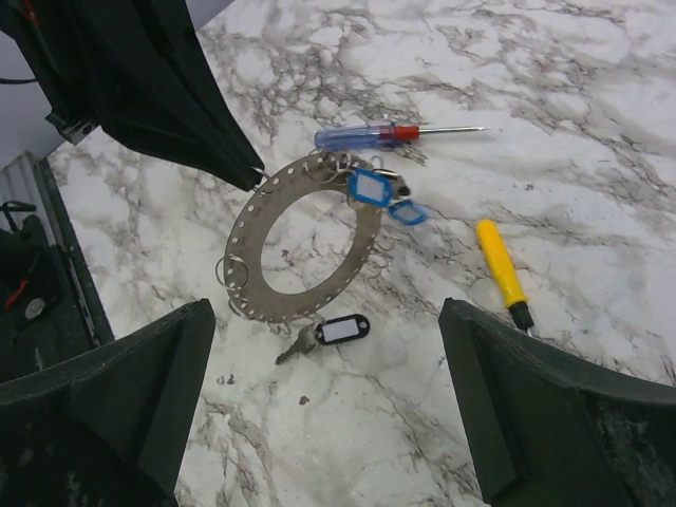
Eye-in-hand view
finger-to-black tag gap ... 22 cm
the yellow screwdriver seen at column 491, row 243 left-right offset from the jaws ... right: 13 cm
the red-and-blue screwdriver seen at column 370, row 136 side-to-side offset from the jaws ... right: 4 cm
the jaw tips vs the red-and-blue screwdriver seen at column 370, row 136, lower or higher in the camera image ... lower
